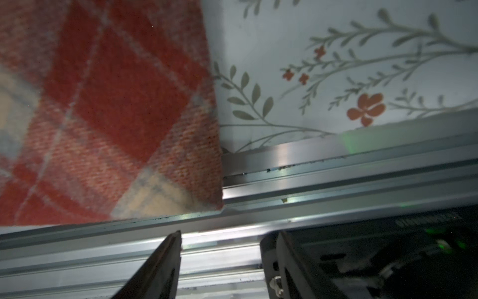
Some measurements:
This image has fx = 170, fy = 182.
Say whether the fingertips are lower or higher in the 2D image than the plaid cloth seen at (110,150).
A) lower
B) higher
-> A) lower
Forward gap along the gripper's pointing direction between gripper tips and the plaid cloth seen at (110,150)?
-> 13 mm
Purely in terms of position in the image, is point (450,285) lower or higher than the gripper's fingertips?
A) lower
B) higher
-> A) lower
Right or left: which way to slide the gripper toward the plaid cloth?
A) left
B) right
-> A) left
